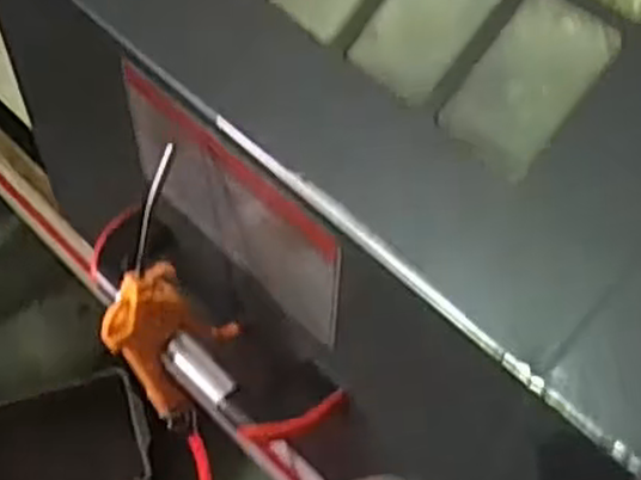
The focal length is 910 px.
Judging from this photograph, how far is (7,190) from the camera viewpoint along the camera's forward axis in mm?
999

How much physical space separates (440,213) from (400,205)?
2.2 cm

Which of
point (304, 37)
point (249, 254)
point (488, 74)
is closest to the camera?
point (488, 74)

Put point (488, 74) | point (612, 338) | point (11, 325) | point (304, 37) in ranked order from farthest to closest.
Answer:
point (11, 325), point (304, 37), point (488, 74), point (612, 338)

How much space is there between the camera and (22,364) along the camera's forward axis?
1693 mm

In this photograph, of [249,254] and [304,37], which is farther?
[249,254]

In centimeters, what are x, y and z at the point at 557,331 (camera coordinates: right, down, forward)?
(11.0, 4.2, 41.9)

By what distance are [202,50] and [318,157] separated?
104 mm

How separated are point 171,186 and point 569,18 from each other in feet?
0.970

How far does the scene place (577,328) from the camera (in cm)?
41.6

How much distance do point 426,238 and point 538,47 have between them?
0.108m

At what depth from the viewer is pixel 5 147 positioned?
1.002 meters

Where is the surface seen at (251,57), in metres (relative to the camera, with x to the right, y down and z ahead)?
(-0.039, -0.103, 0.512)

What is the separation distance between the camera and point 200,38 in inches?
20.80

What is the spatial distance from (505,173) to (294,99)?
127 mm

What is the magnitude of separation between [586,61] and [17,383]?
1.473m

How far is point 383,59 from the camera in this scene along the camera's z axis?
0.476 m

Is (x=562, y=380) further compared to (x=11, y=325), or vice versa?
(x=11, y=325)

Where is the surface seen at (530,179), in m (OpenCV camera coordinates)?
(0.100, -0.029, 0.431)

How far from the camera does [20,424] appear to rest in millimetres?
1468

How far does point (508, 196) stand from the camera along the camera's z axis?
1.427ft

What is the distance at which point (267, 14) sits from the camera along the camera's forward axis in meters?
0.511

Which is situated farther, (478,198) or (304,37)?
(304,37)
